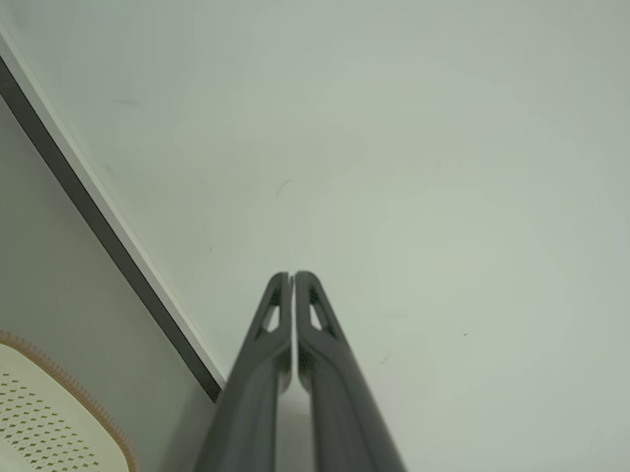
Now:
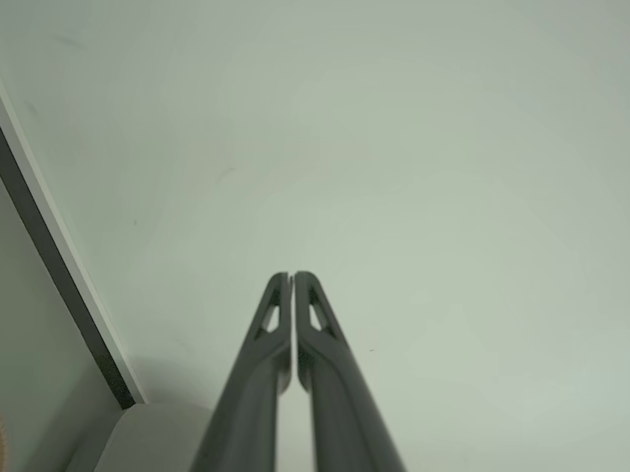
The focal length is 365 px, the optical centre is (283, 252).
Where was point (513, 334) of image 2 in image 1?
[628, 293]
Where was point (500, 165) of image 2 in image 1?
[570, 112]
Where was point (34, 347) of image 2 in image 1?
[145, 376]
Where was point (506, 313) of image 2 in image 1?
[614, 271]
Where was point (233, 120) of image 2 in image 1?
[280, 134]
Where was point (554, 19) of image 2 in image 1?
out of view
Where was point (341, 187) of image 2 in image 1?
[399, 174]
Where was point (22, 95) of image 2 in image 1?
[98, 158]
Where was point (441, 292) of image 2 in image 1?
[532, 260]
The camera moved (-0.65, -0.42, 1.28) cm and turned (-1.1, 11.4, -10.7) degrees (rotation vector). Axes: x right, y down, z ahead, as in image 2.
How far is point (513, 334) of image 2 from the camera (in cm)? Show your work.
Match in image 1: (628, 293)
Lens distortion: too large to triangulate
Estimated depth: about 71.7 cm
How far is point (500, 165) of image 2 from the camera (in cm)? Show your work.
Match in image 1: (570, 112)
Lens distortion: too large to triangulate
Estimated depth: about 55.7 cm
